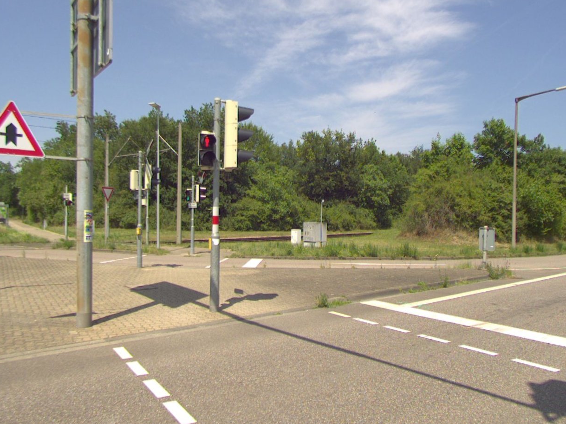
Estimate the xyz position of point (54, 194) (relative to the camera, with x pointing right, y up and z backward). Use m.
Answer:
(-24.02, 1.82, -47.39)

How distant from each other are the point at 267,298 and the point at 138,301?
2.50 metres

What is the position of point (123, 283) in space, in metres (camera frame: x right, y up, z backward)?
(-3.81, -1.64, -10.82)

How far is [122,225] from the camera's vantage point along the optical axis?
44540mm

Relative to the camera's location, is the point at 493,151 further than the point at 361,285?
Yes

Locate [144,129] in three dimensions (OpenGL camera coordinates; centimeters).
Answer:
(-1501, 854, -4939)

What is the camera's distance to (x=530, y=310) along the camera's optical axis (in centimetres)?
835

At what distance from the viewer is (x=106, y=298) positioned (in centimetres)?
864

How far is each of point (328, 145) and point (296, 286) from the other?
54.3 m

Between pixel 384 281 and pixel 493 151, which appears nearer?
pixel 384 281

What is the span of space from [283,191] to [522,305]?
42040mm

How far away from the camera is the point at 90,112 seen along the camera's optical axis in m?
6.65

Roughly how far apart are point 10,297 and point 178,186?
4178 cm

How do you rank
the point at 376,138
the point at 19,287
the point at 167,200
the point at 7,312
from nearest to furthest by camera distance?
the point at 7,312 → the point at 19,287 → the point at 167,200 → the point at 376,138

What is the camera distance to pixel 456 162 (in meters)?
38.2

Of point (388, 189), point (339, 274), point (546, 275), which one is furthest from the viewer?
point (388, 189)

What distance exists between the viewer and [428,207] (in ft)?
118

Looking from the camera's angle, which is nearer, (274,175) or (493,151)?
(493,151)

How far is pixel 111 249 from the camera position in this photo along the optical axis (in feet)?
72.1

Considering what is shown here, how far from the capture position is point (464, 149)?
137ft

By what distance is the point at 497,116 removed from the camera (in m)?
41.2

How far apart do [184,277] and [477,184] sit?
93.9 ft

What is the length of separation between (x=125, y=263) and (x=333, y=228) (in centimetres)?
3968
